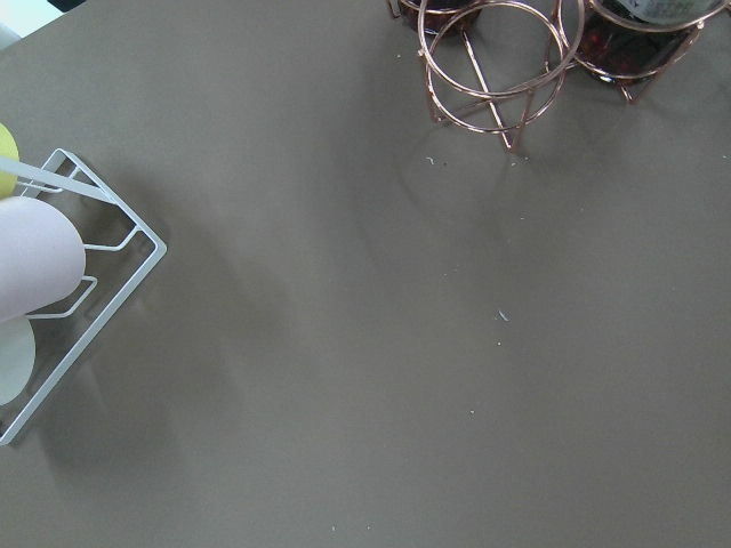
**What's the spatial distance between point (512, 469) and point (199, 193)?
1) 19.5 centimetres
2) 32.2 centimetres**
2

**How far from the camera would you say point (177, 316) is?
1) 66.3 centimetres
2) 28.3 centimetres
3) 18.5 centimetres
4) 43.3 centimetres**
4

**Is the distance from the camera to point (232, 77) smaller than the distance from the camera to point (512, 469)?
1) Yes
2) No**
2

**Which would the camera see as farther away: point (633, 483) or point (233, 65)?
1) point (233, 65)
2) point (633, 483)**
1

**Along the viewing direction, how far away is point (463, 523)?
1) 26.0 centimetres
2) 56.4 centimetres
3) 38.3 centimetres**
3

